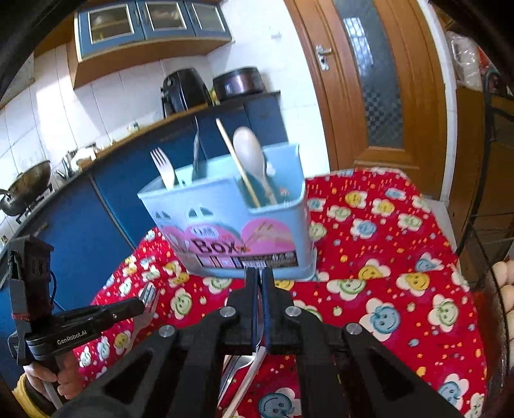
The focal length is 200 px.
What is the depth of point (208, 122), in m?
0.78
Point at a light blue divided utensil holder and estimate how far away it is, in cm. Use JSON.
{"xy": [209, 221], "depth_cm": 18.5}
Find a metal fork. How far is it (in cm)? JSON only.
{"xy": [148, 296], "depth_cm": 24.2}
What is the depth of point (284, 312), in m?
0.08
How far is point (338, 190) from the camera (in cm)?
33.1
